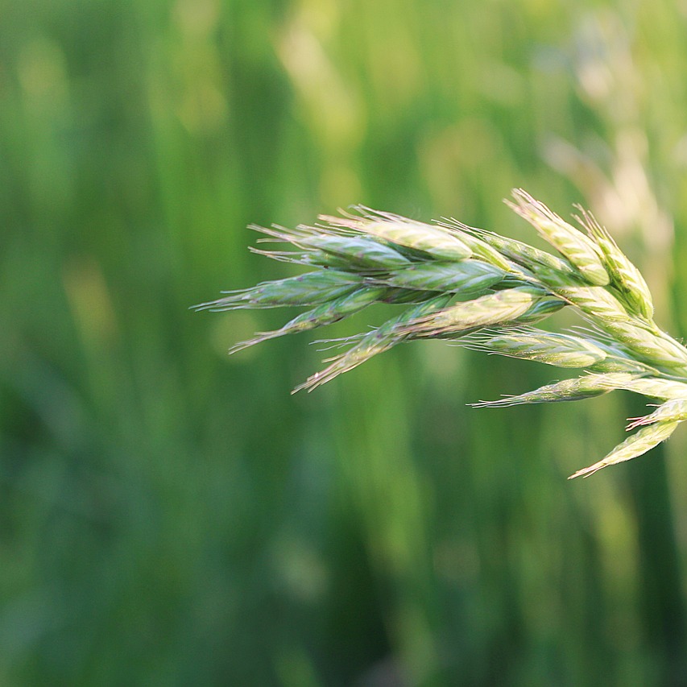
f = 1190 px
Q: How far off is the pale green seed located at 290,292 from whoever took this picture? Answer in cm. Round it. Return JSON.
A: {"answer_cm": 14}
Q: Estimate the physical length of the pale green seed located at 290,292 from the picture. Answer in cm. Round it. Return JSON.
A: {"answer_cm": 2}
